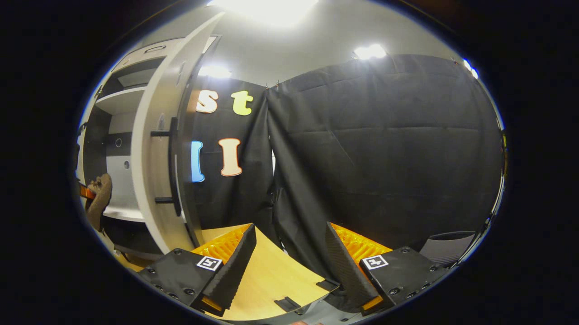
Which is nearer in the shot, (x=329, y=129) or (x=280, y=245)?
(x=329, y=129)

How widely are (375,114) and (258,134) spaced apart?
832 millimetres

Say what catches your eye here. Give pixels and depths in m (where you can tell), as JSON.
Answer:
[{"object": "wooden board", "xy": [271, 275]}, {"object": "booth wall", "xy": [384, 158], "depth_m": 0.543}]

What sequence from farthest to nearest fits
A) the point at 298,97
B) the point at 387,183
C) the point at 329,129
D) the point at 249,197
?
the point at 249,197 → the point at 298,97 → the point at 329,129 → the point at 387,183

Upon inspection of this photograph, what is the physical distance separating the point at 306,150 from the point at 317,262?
2.872ft

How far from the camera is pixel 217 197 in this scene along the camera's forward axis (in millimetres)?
890

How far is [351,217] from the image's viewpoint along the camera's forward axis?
2.148 ft

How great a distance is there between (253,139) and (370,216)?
97.7 centimetres

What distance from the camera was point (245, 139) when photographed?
1045 mm

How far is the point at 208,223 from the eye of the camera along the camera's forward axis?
82.0 centimetres

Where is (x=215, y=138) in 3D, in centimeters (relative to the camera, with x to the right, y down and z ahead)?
(-51.1, -20.9, 87.3)

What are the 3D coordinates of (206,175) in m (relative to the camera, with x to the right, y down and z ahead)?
(-0.550, 0.076, 0.834)

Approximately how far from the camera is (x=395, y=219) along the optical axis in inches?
19.62

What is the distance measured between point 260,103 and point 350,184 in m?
1.012

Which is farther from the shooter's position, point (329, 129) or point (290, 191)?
point (290, 191)

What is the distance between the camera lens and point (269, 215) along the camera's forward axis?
1075 mm

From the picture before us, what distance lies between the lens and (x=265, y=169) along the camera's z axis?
1073mm

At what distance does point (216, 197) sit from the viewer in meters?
0.888
